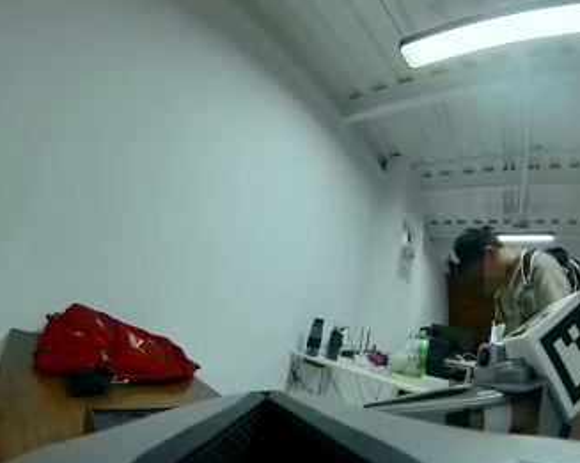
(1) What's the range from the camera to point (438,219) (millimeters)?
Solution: 4215 millimeters
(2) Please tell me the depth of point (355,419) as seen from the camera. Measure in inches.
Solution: 3.1 inches
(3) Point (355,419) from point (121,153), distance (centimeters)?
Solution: 113.6 centimeters
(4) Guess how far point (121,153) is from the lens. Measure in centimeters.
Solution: 91.4 centimeters
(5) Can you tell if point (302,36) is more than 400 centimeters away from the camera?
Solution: nope
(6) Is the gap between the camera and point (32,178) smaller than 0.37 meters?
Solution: nope
